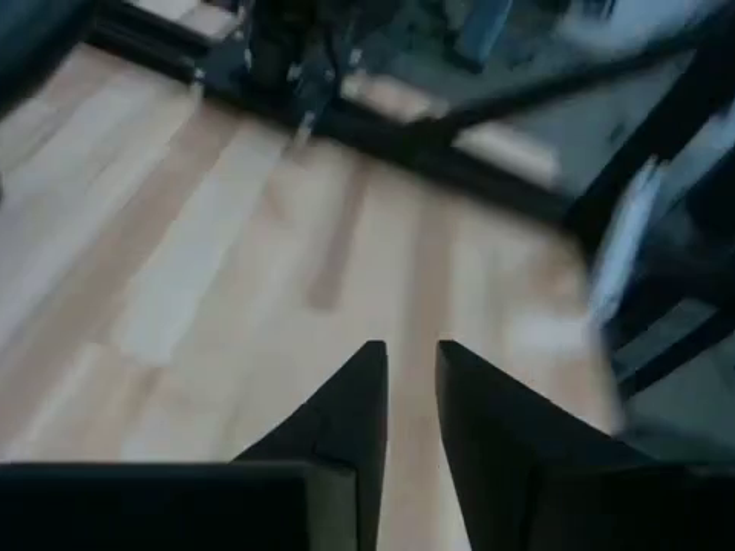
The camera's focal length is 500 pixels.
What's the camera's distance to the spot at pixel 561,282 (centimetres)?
That's 48.2 centimetres.
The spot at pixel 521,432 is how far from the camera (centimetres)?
Estimated at 6.5 centimetres.
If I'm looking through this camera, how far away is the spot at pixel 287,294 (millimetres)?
Roughly 352 millimetres from the viewpoint.
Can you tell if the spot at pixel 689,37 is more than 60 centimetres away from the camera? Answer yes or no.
no
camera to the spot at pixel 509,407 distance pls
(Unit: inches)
About 2.9 inches from the camera.
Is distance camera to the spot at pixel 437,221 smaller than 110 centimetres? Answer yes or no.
yes
